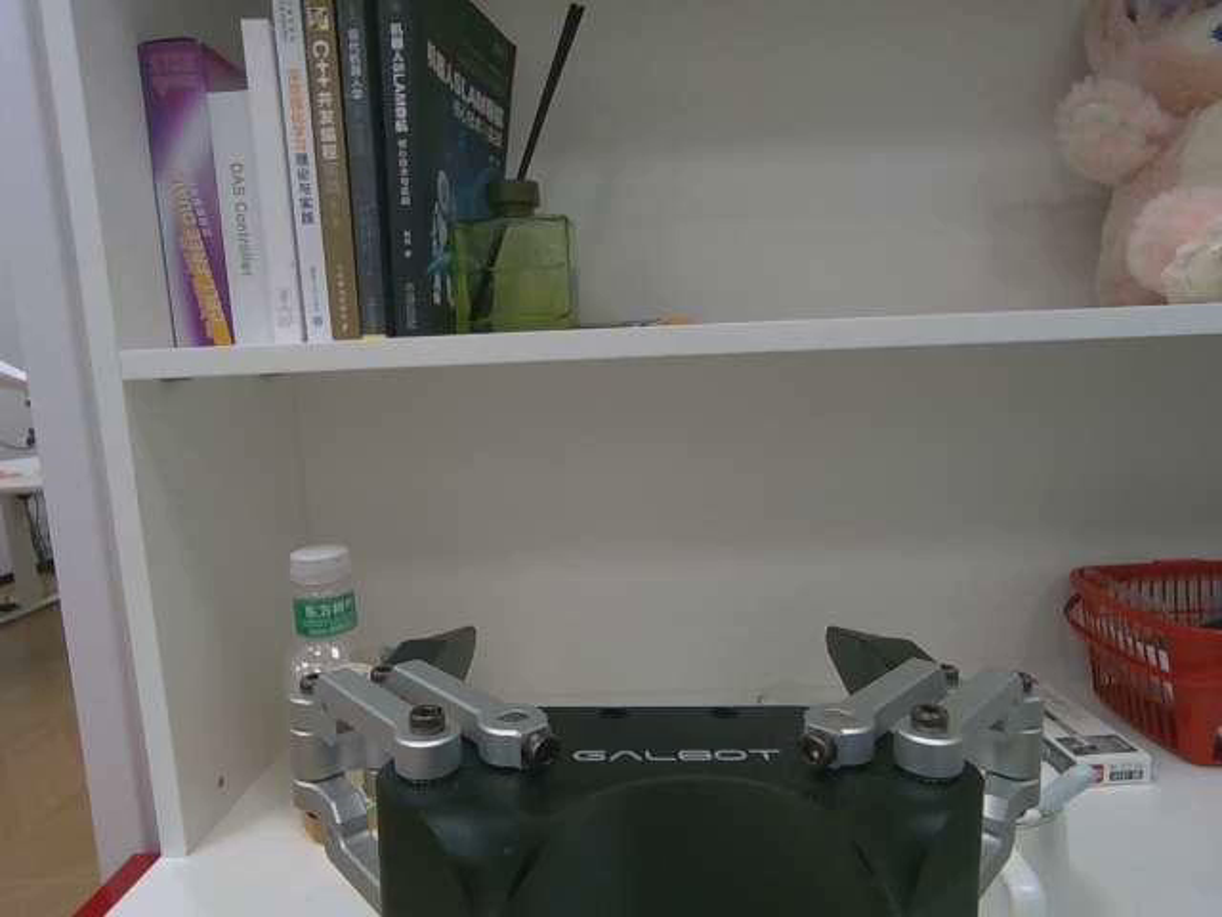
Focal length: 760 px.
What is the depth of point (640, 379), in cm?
70.0
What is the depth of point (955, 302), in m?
0.68
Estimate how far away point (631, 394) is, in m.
0.70
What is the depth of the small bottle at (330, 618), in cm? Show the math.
Physical size ≈ 4.0 cm
Edge pixels: (295, 618), (356, 619)
Size in pixels = sqrt((356 - 295)^2 + (619 - 618)^2) = 61 px
Depth = focal length * physical size / size in pixels = 760 * 4.0 / 61 = 49.8 cm
